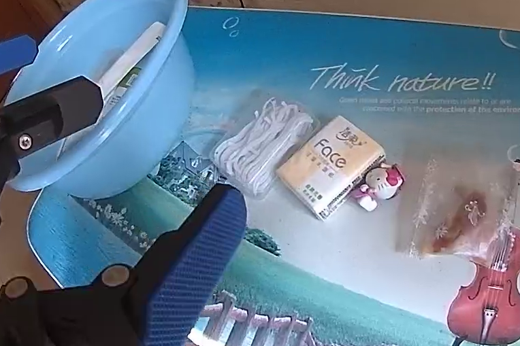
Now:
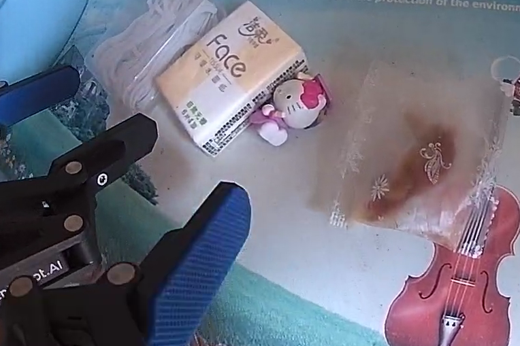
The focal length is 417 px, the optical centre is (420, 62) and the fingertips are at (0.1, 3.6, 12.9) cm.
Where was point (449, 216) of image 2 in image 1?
[485, 246]
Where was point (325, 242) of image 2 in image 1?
[406, 269]
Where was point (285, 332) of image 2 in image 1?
[381, 329]
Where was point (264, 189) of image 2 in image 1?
[363, 239]
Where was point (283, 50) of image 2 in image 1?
[371, 149]
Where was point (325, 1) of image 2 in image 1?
[391, 112]
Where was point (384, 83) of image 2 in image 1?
[440, 168]
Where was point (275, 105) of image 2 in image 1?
[369, 184]
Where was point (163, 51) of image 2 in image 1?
[277, 150]
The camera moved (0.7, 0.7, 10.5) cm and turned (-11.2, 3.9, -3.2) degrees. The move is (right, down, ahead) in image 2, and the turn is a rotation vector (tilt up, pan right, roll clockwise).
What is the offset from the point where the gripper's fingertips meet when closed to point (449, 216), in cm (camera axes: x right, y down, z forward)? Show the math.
Match in image 1: (485, 246)
Lens distortion: too large to triangulate
Estimated depth ≈ 15.3 cm
Right of the camera ≈ 1.1 cm
Down from the camera ≈ 5.9 cm
From the fingertips = (right, down, depth) − fingertips = (1.1, 5.9, 15.3) − (0.1, 3.6, 12.9) = (1.0, 2.3, 2.4) cm
Would closing now pinch that exact spot? no
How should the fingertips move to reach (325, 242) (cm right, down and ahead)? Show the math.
Match in image 1: (406, 269)
Lens distortion: too large to triangulate
Estimated depth ≈ 15.7 cm
Right of the camera ≈ -3.9 cm
Down from the camera ≈ 7.4 cm
From the fingertips = (right, down, depth) − fingertips = (-3.9, 7.4, 15.7) − (0.1, 3.6, 12.9) = (-4.0, 3.8, 2.8) cm
Would closing now pinch that exact spot? no
